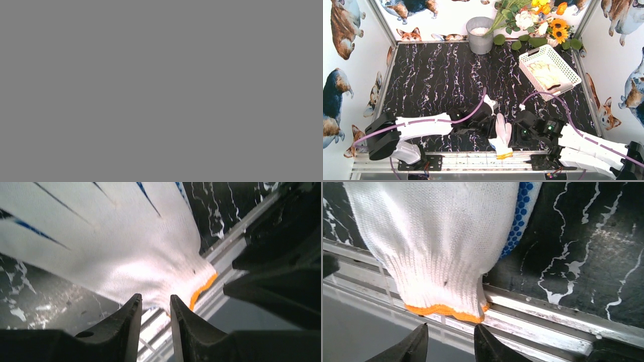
My fingers vs the glove at (x=437, y=226): how far apart, left to right? Answer in a sentence.
The lateral move that lines the hand up with the glove at (x=437, y=226) is 0.4 inches left.
what's the forward distance to the glove at (x=437, y=226) from the fingertips along the gripper's pointing direction
Answer in a sentence.
The approach depth from the fingertips to the glove at (x=437, y=226) is about 2.2 inches.
